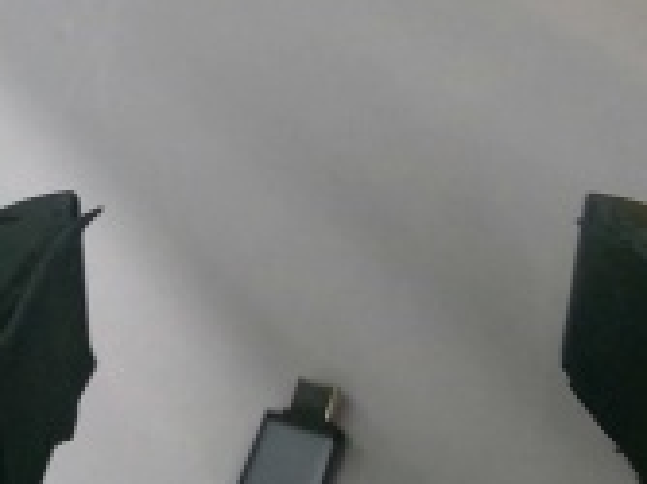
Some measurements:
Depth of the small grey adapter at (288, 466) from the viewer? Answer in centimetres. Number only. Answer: 13.9
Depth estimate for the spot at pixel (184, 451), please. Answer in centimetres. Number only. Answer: 14.9
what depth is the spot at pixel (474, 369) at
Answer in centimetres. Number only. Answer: 15.3
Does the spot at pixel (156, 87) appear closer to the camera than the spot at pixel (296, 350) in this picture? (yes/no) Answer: no
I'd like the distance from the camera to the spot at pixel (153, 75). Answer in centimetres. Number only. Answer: 20.4
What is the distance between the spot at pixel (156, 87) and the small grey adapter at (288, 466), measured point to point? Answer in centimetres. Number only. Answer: 10.4
